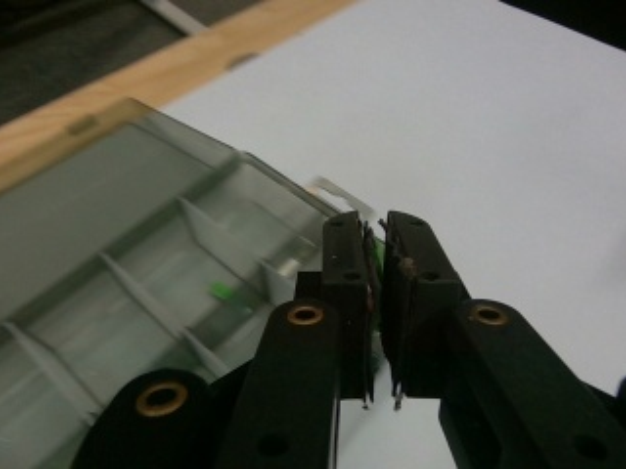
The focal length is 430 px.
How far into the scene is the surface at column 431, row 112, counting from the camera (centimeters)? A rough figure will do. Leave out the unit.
34

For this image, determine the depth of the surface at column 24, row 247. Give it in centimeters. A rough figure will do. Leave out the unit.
26

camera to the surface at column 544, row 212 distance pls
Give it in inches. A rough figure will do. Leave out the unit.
11

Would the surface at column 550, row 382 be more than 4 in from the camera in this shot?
no

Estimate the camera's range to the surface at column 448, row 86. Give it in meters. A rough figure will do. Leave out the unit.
0.36

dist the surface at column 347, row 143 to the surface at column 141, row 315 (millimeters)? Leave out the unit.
183

